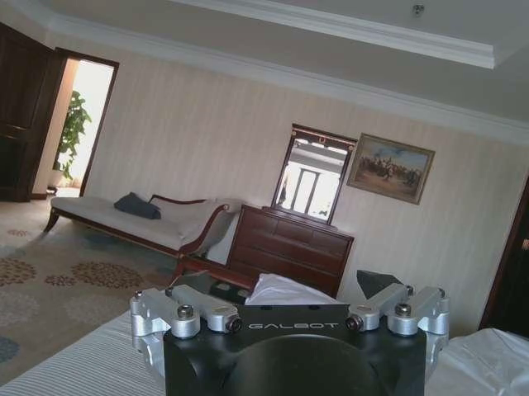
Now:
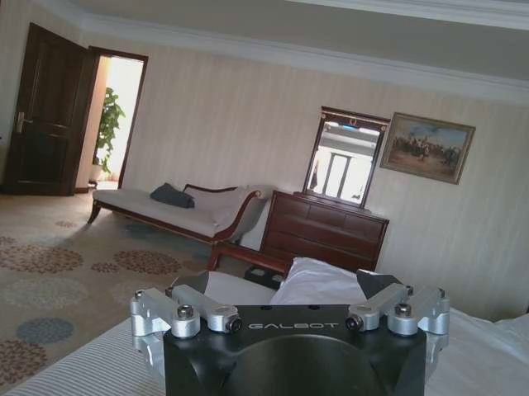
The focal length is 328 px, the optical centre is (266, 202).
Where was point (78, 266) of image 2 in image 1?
[29, 279]
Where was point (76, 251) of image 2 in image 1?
[28, 262]
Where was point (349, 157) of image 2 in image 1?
[317, 174]
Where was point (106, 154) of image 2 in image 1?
[68, 160]
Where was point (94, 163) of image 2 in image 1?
[55, 169]
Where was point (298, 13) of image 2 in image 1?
[273, 33]
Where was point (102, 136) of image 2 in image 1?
[65, 140]
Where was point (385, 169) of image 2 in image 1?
[352, 187]
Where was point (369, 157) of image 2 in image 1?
[336, 175]
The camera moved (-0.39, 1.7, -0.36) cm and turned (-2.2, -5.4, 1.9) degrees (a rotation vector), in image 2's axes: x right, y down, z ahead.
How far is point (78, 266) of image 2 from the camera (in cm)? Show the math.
In image 1: (29, 279)
Lens distortion: small
Without the rotation = (29, 279) rotated by (2.2, 5.4, -1.9) degrees = (77, 268)
Parallax in y = 268 − 266 = 2 px, too small to triangulate
Estimated depth ≈ 241.5 cm
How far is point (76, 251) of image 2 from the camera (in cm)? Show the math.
In image 1: (28, 262)
Lens distortion: small
Without the rotation = (28, 262) rotated by (2.2, 5.4, -1.9) degrees = (75, 253)
Parallax in y = 253 − 251 = 2 px, too small to triangulate
Estimated depth ≈ 269.1 cm
